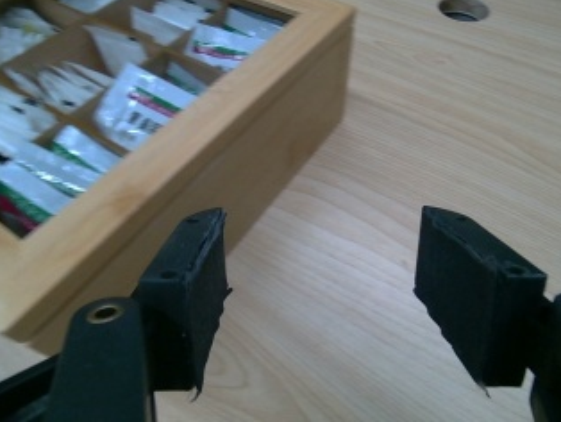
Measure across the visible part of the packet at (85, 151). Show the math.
Real span ≈ 1.4 cm
Opposite edges: (77, 164), (93, 140)
Span in pixels = sqrt((93 - 77)^2 + (164 - 140)^2) = 29 px
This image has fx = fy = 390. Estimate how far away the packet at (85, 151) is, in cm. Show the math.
Depth = focal length * real span / span in pixels = 390 * 1.4 / 29 = 18.8 cm
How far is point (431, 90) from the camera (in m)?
0.31
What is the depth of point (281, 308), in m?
0.21
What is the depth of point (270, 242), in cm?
23.5
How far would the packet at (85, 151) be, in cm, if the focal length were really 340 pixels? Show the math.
Depth = focal length * real span / span in pixels = 340 * 1.4 / 29 = 16.4 cm
